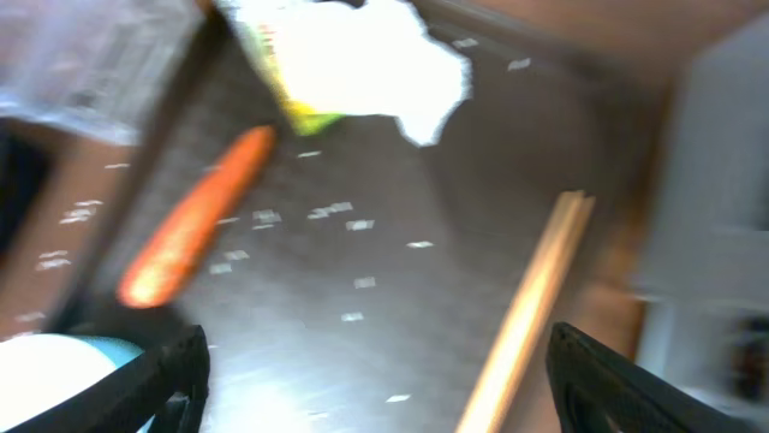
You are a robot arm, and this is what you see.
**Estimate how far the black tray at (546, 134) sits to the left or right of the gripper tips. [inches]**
right 4.2 in

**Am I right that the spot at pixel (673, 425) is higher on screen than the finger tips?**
no

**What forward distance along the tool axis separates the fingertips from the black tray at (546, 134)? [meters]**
0.179 m

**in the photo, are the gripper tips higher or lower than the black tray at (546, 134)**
lower

